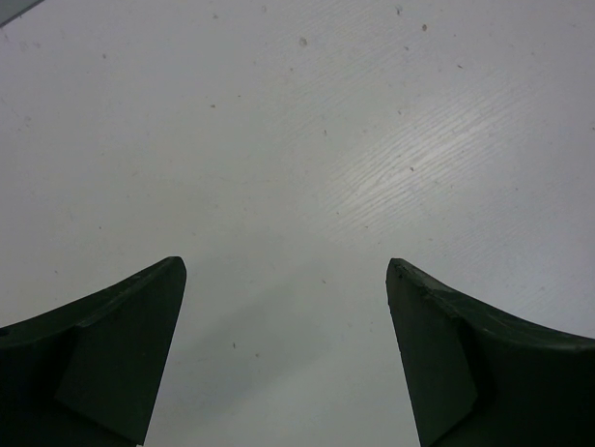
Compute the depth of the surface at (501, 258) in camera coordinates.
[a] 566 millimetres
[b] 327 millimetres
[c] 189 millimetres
[b]
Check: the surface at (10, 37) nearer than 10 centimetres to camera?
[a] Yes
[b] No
[b]
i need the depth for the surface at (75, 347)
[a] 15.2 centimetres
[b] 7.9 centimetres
[b]
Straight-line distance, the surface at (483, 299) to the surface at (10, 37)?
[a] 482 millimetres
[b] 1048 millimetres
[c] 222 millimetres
[a]
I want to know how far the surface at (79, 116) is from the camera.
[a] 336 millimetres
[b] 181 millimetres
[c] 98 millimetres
[a]
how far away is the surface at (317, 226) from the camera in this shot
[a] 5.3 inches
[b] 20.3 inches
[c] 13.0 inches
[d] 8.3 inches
[c]
